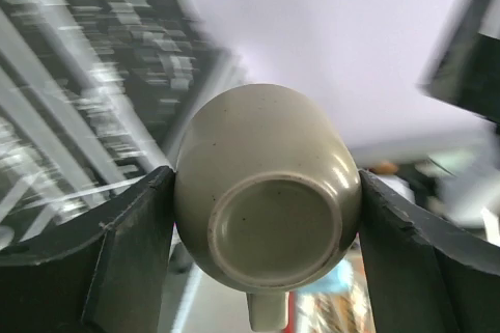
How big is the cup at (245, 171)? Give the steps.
Physical span ≈ 6.9 cm
Endpoints: (196, 113), (329, 270)
Span in the image = √((329 − 196)² + (270 − 113)²) = 206 px
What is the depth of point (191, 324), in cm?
47.7
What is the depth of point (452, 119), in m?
0.802
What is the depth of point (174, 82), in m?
0.549
